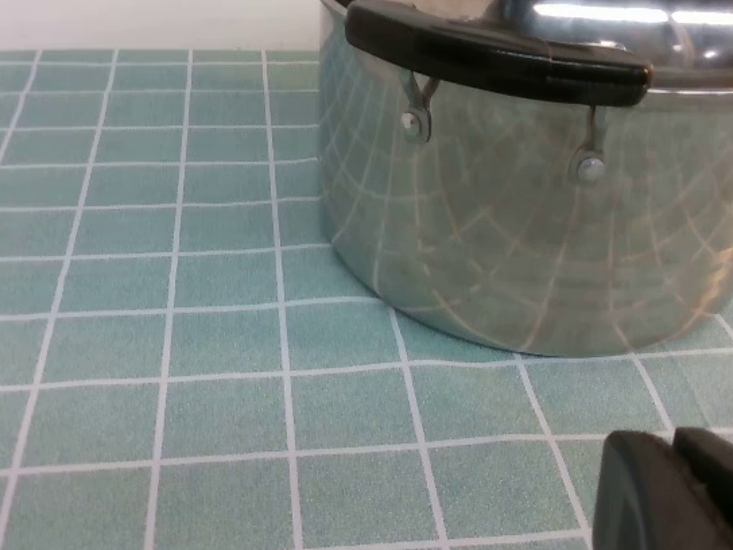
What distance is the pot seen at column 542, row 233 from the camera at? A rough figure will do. From the viewpoint of this photo, the pot seen at column 542, row 233 is 30cm away.
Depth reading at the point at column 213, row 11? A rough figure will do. From where the picture was taken, the point at column 213, row 11 is about 57cm away.
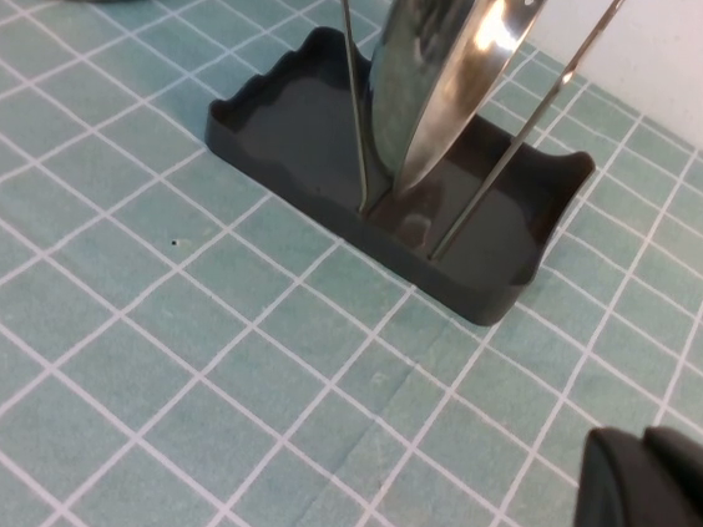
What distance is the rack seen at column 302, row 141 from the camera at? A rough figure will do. From the viewpoint of this photo, the rack seen at column 302, row 141 is 44cm away.
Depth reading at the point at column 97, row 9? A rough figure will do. From where the picture was taken, the point at column 97, row 9 is about 47cm away.
